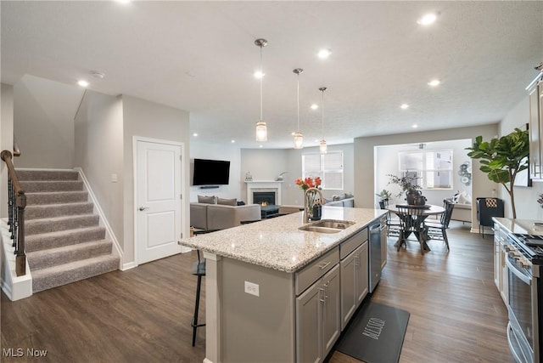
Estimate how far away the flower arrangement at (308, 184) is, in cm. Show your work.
Edge pixels: (295, 183), (321, 181)
Physical span ≈ 31.4 cm
Span in the image = sqrt((321 - 295)^2 + (183 - 181)^2) = 26 px
Focal length ≈ 250 px
Distance from the camera = focal length * physical span / span in the image = 250 * 31.4 / 26 = 301.9 cm
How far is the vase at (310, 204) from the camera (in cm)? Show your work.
Edge pixels: (312, 189), (309, 220)
Physical span ≈ 36.7 cm
Span in the image = sqrt((312 - 309)^2 + (220 - 189)^2) = 31 px
Distance from the camera = focal length * physical span / span in the image = 250 * 36.7 / 31 = 296.0 cm
